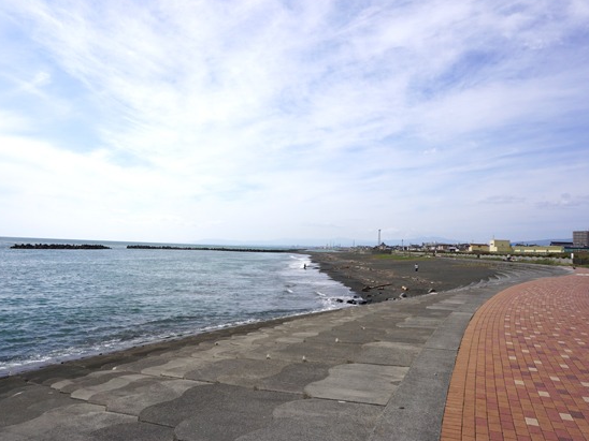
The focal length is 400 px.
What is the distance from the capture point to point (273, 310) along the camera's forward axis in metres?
21.5

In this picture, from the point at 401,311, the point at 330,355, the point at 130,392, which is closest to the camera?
the point at 130,392

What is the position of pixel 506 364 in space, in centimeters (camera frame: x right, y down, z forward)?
(375, 256, 733)

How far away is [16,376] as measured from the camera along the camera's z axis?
9.24m

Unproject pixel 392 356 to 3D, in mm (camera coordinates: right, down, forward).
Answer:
(1951, 2729, 8142)

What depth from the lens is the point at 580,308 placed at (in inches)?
550

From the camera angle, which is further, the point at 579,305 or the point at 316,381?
the point at 579,305

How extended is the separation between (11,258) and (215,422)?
82.6 m

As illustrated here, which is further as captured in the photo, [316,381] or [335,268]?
[335,268]

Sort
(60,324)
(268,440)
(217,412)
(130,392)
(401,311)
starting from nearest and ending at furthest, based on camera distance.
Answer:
(268,440) → (217,412) → (130,392) → (401,311) → (60,324)

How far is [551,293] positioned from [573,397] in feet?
47.3

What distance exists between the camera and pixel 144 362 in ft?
29.4

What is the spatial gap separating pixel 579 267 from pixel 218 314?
38658 mm

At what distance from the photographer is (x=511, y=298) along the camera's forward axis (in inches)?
643

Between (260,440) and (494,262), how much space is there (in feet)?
185

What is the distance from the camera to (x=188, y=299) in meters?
25.7

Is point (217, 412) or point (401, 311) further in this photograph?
point (401, 311)

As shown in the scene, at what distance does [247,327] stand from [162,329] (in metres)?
4.24

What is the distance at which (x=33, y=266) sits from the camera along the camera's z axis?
53228mm

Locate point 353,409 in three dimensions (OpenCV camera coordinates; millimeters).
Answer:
(787, 2570, 5516)

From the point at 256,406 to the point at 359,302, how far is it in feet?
60.6

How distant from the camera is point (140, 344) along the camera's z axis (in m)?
13.6

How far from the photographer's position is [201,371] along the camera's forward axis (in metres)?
7.62
